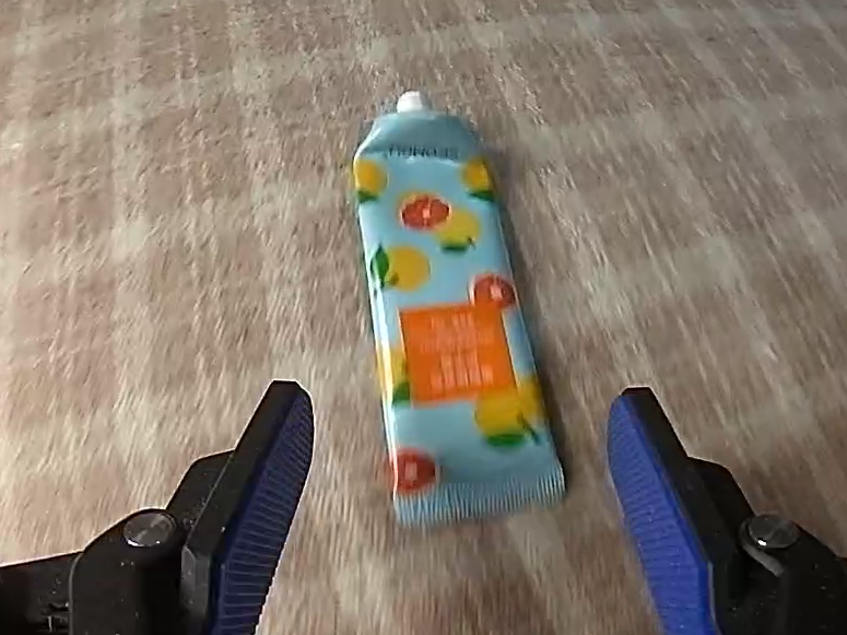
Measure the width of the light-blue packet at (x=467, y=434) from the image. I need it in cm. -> roughly 3.5 cm
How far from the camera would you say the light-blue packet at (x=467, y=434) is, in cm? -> roughly 14.4 cm
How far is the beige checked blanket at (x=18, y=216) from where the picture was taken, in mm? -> roughly 161 mm
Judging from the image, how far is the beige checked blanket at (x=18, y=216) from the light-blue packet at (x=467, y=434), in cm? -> roughly 13.6 cm
